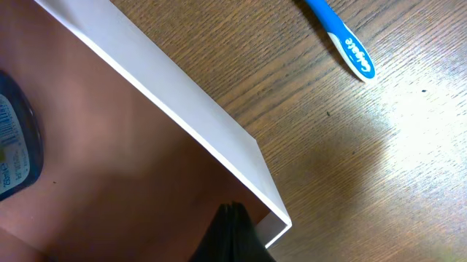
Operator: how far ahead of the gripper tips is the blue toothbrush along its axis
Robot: 3.3 in
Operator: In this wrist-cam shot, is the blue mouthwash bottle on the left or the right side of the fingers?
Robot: left
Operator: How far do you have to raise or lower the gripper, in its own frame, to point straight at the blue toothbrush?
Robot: up: 2.1 in
